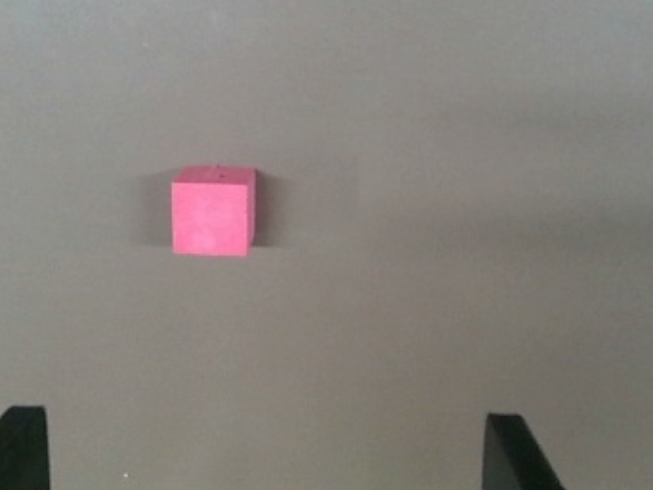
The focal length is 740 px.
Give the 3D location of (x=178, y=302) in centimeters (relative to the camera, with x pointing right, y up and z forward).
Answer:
(-13.2, -5.0, 66.4)

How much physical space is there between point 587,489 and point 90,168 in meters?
0.543

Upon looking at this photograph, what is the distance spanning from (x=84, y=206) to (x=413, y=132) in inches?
11.38

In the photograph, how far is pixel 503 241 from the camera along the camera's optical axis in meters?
0.645

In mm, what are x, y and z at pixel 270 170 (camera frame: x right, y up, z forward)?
(-48, 64, 626)

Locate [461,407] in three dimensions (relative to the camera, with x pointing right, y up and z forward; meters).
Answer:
(0.123, -0.146, 0.694)

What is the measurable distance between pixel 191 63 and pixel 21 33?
0.143m

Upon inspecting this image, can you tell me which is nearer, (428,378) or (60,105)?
(60,105)

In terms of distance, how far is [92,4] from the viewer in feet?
1.916

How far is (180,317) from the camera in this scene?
0.668 metres

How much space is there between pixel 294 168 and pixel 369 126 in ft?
0.237

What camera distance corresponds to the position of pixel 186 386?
68.9 cm

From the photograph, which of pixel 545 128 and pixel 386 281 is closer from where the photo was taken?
pixel 545 128

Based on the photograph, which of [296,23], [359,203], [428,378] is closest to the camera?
[296,23]

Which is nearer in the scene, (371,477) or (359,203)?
(359,203)

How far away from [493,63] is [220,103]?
22.8 cm

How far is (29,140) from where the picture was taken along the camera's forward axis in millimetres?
618

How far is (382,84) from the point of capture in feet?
1.981

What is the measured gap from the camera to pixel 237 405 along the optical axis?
69.5 centimetres

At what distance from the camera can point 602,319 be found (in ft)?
2.189

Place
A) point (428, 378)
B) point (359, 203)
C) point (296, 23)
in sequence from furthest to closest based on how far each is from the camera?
1. point (428, 378)
2. point (359, 203)
3. point (296, 23)

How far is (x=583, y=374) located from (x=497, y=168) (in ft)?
0.687

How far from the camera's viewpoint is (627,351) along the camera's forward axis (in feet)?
2.221
